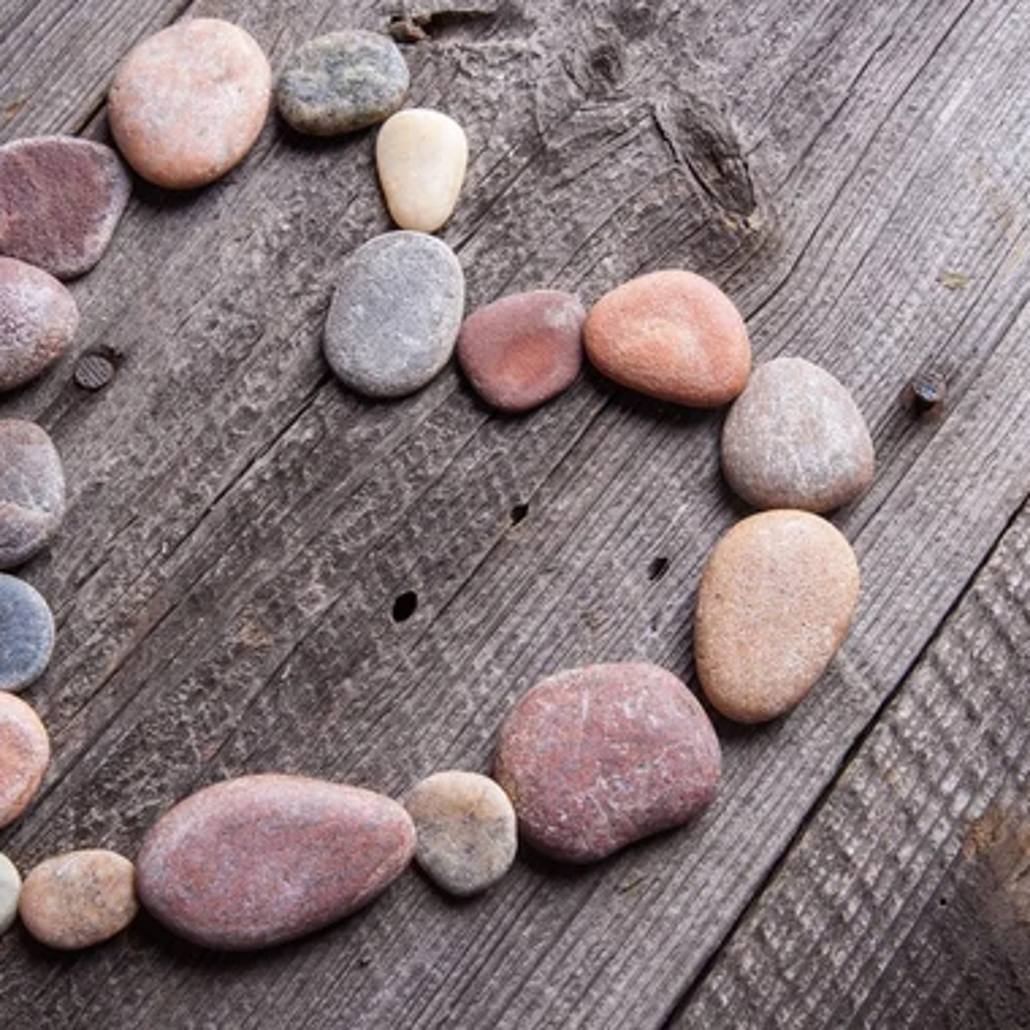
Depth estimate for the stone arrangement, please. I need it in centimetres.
49.6 centimetres
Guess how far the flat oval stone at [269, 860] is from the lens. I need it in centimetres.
47.6 centimetres
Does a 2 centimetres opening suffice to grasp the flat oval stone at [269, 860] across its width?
no
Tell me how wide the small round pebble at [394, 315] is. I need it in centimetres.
2.8 centimetres
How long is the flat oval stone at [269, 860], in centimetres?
5.9 centimetres
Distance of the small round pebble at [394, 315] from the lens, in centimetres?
49.6 centimetres
